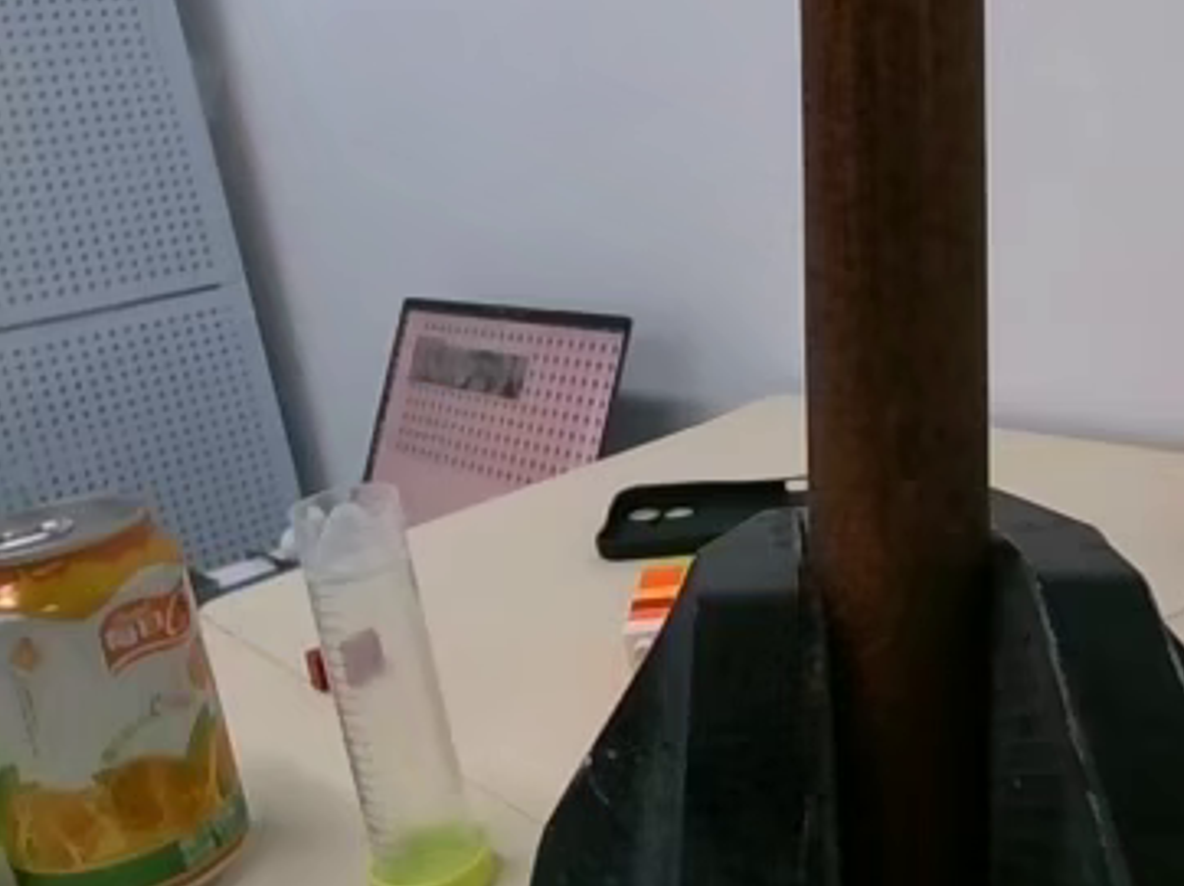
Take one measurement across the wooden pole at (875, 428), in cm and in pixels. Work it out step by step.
True span ~ 1.1 cm
Endpoints: (809, 429), (985, 427)
Span in pixels = sqrt((985 - 809)**2 + (429 - 427)**2) = 176 px
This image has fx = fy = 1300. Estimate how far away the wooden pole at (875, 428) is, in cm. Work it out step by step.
Depth = focal length * true span / span in pixels = 1300 * 1.1 / 176 = 8.1 cm
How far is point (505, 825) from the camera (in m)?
0.403
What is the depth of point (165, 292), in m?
1.302
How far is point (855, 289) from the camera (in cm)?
8.0
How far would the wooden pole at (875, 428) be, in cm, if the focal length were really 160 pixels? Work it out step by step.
Depth = focal length * true span / span in pixels = 160 * 1.1 / 176 = 1.0 cm
